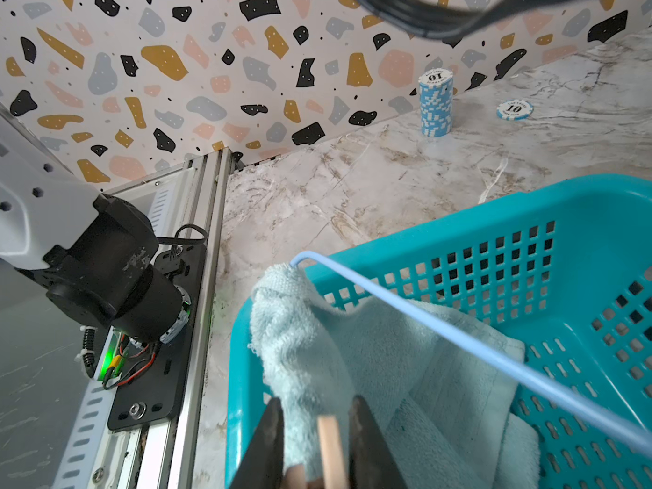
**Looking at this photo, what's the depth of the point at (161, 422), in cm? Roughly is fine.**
28

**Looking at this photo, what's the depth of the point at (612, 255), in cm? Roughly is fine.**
20

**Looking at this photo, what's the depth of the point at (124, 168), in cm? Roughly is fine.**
56

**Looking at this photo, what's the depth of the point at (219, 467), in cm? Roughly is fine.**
25

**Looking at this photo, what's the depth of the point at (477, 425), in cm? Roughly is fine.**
21

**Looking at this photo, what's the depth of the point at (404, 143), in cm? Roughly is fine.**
43

